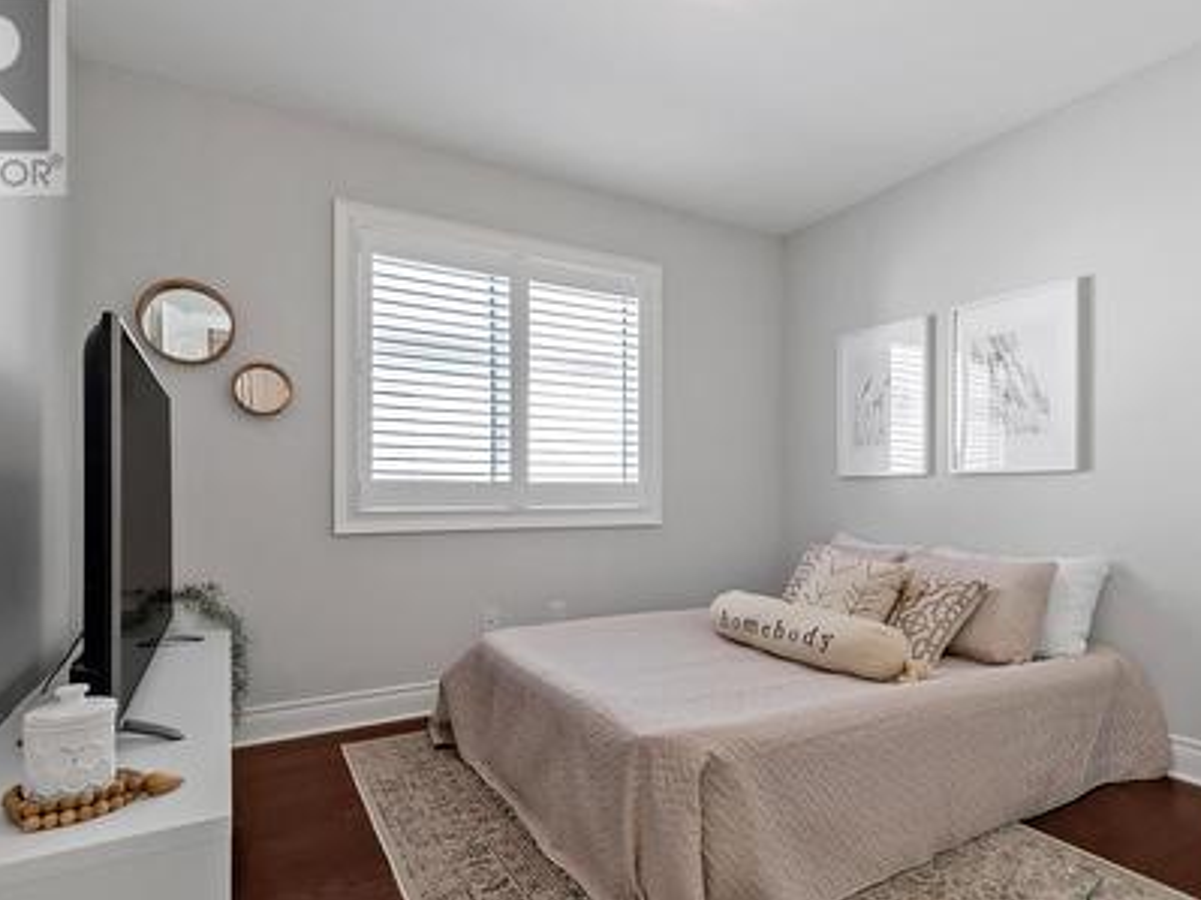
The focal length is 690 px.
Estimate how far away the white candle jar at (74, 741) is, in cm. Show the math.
Endpoints: (69, 684), (69, 798)
True span ~ 17.4 cm
Span in pixels = 798 - 684 = 114 px
Distance = focal length * true span / span in pixels = 690 * 17.4 / 114 = 105.3 cm
